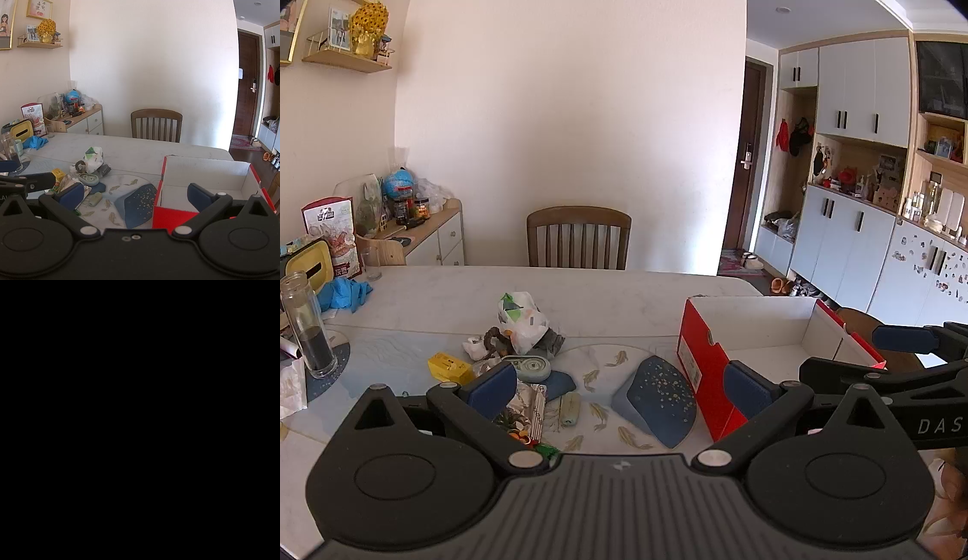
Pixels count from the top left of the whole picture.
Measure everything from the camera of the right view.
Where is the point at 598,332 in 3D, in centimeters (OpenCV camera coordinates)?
(-4.1, 8.2, 58.4)

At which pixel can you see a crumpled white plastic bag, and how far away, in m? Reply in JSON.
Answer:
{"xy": [522, 321], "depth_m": 0.487}

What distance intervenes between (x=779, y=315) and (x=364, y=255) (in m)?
0.978

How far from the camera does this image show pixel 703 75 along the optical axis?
121.3 cm

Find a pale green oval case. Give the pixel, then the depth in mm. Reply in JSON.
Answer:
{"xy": [534, 368], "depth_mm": 457}

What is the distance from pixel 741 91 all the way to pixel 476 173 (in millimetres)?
1292

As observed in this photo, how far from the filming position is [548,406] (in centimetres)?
41.2

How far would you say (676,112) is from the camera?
1281 millimetres

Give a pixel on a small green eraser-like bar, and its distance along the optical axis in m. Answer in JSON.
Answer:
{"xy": [570, 408], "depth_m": 0.395}

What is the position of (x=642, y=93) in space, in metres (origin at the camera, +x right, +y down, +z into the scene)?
(0.096, -0.845, 1.226)

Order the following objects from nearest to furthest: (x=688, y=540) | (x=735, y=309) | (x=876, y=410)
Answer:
(x=688, y=540), (x=876, y=410), (x=735, y=309)

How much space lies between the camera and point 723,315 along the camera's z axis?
521 mm

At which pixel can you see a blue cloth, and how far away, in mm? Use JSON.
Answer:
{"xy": [344, 293], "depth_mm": 538}

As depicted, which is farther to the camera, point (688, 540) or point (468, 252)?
point (468, 252)

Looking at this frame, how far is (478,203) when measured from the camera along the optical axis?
4.356ft

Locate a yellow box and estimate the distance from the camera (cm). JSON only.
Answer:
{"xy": [448, 367], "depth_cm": 40.7}

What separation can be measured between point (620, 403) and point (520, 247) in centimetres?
117.2

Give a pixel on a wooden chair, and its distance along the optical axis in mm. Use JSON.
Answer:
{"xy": [578, 237], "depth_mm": 1421}

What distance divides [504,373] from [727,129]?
5.082 ft

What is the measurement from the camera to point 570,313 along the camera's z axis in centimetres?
63.5

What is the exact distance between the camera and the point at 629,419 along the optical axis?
0.404m

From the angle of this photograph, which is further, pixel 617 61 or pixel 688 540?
pixel 617 61

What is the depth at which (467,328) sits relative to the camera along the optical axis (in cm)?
54.9
